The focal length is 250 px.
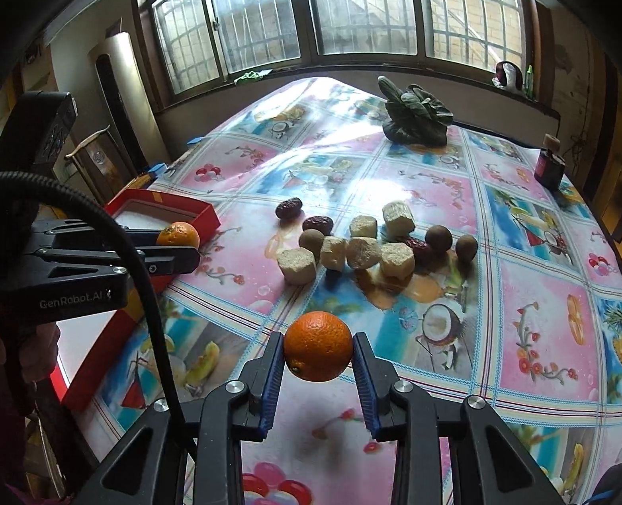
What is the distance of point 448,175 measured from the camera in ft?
0.938

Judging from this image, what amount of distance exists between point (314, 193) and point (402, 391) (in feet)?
0.804

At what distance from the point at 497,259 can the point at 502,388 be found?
0.398 ft

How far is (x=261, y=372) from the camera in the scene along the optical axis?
83mm

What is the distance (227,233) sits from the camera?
254mm

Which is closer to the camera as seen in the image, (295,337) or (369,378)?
(369,378)

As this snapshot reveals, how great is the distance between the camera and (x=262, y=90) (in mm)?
1223

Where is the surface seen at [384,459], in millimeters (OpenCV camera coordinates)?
(41, 113, 95)

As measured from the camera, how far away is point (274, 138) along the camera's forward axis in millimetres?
400

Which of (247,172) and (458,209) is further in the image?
(247,172)

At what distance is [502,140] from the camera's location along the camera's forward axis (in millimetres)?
402

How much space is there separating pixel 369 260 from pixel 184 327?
0.514ft

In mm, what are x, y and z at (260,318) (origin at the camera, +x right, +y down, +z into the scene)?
(-37, 48, 173)

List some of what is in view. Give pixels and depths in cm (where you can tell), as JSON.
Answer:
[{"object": "red box", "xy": [200, 213]}, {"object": "dark jar", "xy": [549, 165]}, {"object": "leafy green vegetable", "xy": [415, 115], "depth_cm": 34.8}]

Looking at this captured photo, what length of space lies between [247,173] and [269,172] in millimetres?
39

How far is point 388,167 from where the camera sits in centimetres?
30.9

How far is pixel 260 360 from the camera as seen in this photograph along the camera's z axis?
91mm

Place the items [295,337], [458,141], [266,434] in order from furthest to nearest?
[458,141] > [295,337] > [266,434]
